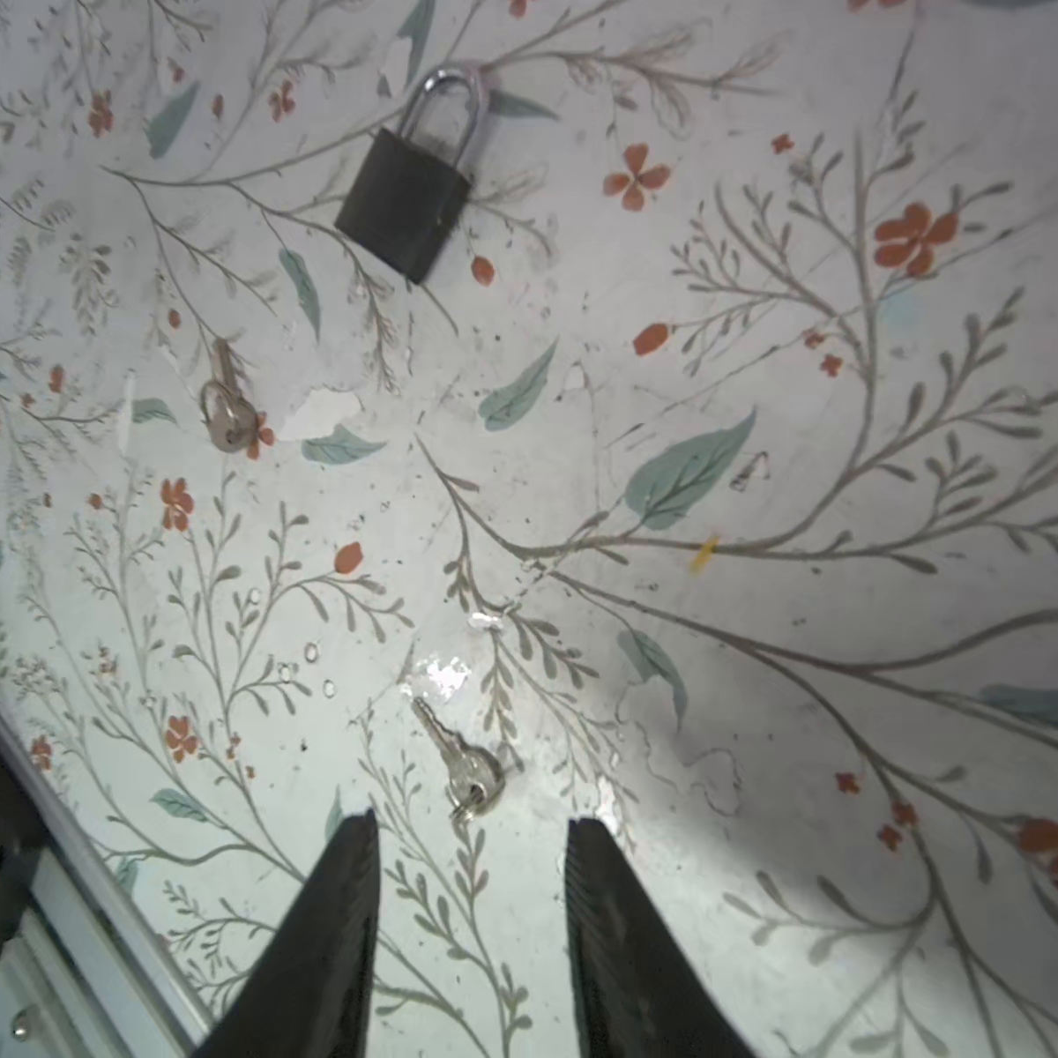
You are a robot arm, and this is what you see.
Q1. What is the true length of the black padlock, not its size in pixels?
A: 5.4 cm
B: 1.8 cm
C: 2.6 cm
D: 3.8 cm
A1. A

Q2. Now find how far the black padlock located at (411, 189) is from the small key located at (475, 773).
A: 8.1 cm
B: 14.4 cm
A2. B

